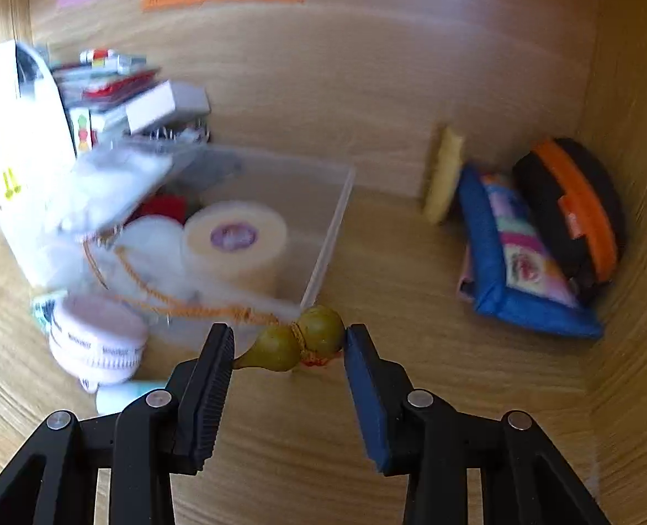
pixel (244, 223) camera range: 21.5 cm
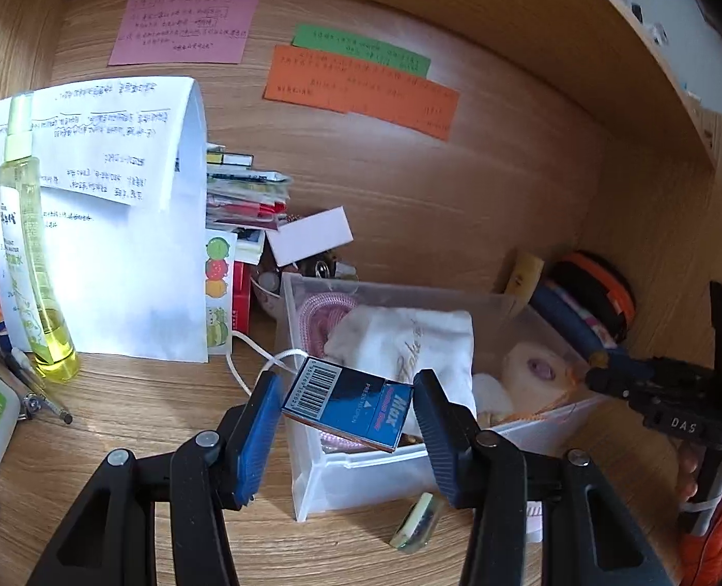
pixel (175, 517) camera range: 4.4 cm
